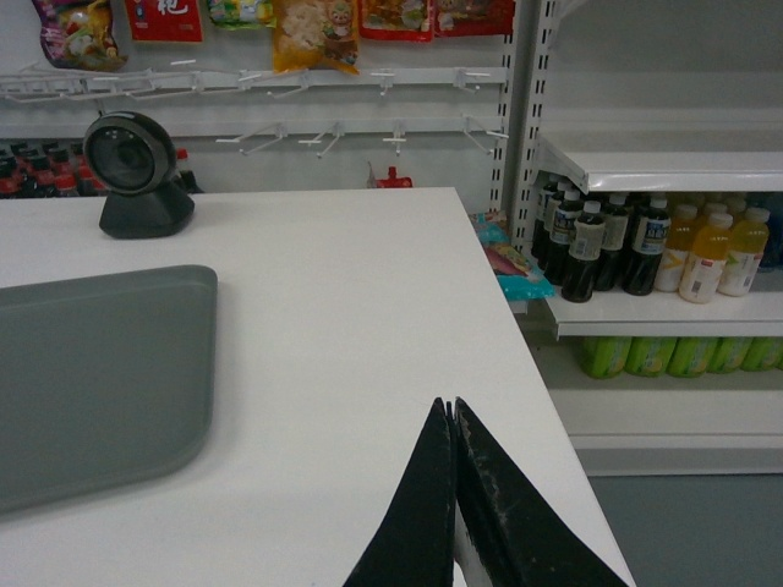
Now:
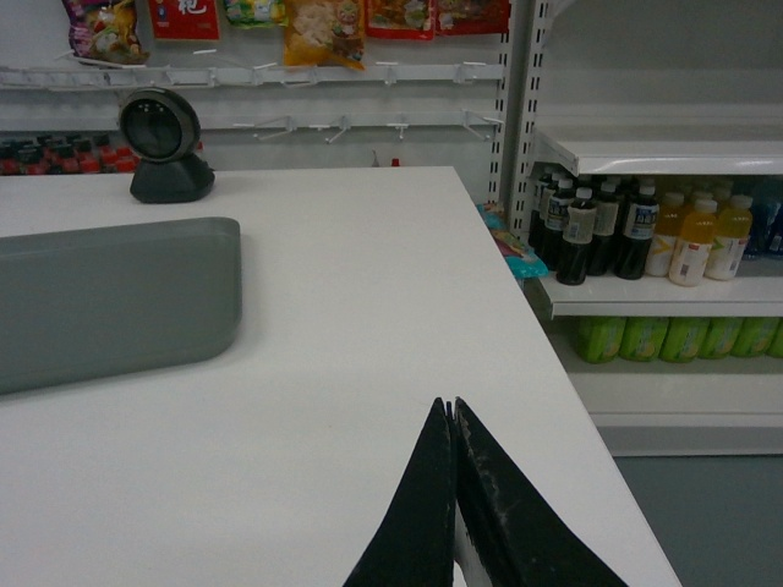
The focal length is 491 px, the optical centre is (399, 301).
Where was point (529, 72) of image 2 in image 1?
[533, 75]
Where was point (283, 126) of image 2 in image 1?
[273, 133]
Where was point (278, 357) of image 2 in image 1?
[254, 469]
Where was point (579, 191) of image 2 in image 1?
[587, 205]
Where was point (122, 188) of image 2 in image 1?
[92, 221]
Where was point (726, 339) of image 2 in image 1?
[736, 353]
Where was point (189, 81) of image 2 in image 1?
[171, 86]
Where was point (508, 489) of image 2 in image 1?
on the gripper
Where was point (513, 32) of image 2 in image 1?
[517, 32]
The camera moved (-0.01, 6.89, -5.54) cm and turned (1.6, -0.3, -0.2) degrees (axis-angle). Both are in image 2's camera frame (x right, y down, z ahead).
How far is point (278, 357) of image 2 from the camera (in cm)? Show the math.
In image 1: (254, 469)
Lens distortion: small
Without the rotation = (254, 469) rotated by (-1.6, 0.3, 0.2) degrees = (255, 484)
Parallax in y = 484 - 357 = 127 px
Pixels from centre = 484 - 301 = 183 px
Depth = (focal length · move down - pixels from centre · move ahead) / parallax = (491 · 6.89 - 183 · (-5.54)) / 127 = (3382.99 - (-1013.82)) / 127 = 4396.81 / 127 = 34.6 cm
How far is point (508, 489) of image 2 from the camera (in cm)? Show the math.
In image 1: it moves with the camera, so can't triangulate
Depth by eye ≈ 7.4 cm
